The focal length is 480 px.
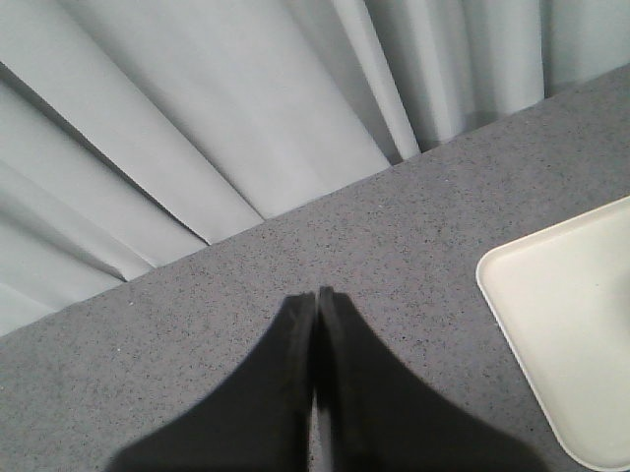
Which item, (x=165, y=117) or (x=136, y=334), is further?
(x=136, y=334)

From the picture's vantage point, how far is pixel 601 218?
494mm

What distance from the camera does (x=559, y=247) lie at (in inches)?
19.52

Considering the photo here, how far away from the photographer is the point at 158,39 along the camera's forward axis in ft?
1.576

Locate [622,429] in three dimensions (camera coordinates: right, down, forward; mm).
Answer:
(246, 173, 389)

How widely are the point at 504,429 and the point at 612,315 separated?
0.470 ft

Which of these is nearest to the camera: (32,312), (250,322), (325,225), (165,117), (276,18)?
(276,18)

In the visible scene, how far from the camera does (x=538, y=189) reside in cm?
54.7

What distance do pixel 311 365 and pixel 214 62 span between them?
17.87 inches

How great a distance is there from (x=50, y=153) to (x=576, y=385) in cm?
55.7

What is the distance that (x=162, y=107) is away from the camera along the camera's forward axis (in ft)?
1.737

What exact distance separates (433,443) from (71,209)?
61.6 cm

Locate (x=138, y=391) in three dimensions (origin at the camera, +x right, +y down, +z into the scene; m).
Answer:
(-0.214, 0.215, 0.587)

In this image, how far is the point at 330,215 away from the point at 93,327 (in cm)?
36.8

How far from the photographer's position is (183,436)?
0.062m

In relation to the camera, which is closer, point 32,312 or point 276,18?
point 276,18

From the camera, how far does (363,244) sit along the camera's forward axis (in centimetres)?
59.3

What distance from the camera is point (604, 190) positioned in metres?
0.516

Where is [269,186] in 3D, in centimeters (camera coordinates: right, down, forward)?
(-6.2, -3.7, 64.3)

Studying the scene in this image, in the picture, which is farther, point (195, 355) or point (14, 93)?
point (195, 355)

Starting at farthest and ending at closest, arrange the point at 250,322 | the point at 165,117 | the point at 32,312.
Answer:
the point at 32,312, the point at 250,322, the point at 165,117

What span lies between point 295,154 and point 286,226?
107 mm

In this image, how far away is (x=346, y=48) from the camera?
528mm
